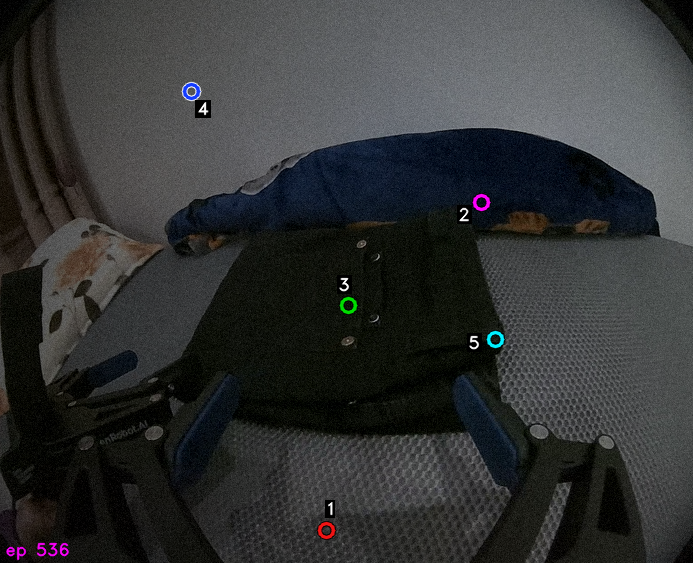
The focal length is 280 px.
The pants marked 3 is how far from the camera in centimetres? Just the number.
24.8

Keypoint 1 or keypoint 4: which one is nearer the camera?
keypoint 1

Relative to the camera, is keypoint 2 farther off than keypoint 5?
yep

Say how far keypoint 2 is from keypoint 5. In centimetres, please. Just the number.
18.5

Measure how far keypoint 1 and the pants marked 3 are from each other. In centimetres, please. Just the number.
18.4

